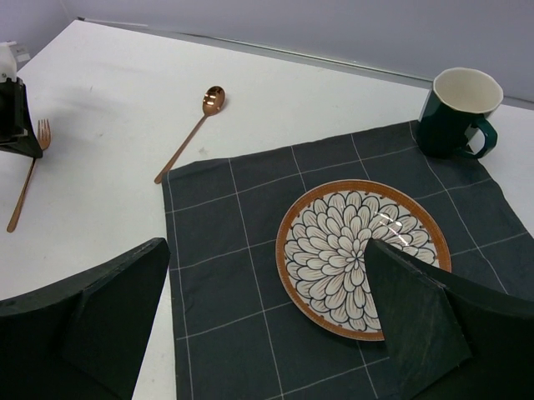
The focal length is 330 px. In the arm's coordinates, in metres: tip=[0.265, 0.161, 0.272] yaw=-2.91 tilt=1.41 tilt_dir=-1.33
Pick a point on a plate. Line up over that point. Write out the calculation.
Plate: pixel (350, 250)
Where the gripper would land: (282, 337)
Error right in the picture ≈ 0.089 m
Error up in the picture ≈ 0.104 m
Picture right, in the arm's axes = (cos(yaw), sin(yaw)) = (cos(-2.91), sin(-2.91)) = (-0.973, -0.230)
Picture up, in the arm's axes = (-sin(yaw), cos(yaw)) = (0.230, -0.973)
Move = error right · picture right + error up · picture up = 0.089 · (-0.973, -0.230) + 0.104 · (0.230, -0.973) = (-0.063, -0.122) m
Goal = tip + move = (0.265, 0.161) + (-0.063, -0.122) = (0.202, 0.039) m
Distance to move = √((-0.063)² + (-0.122)²) = 0.137 m
Lined up already (within 0.02 m)? 0.137 ≥ 0.02, so no
